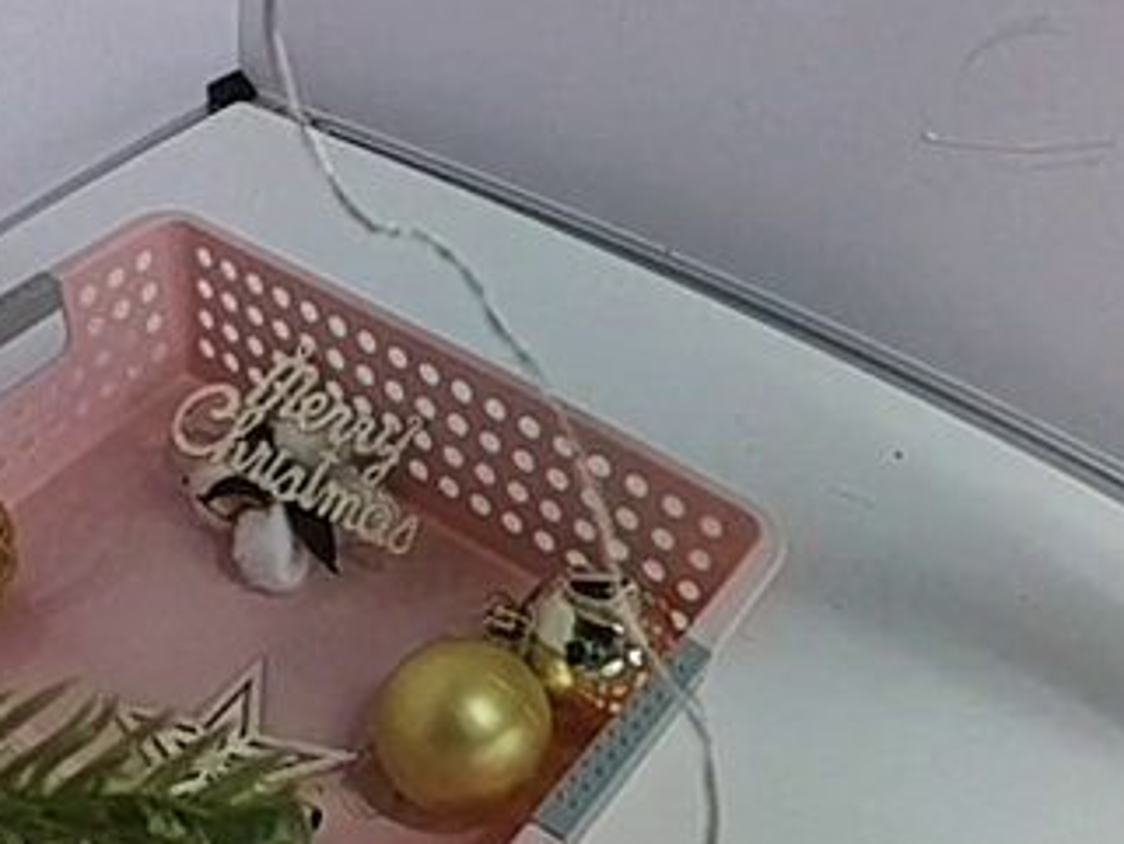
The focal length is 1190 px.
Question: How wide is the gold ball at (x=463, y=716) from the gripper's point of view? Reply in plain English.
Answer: 2.2in, roughly.

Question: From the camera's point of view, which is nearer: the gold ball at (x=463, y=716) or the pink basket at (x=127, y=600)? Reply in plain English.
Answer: It looks like the gold ball is nearer.

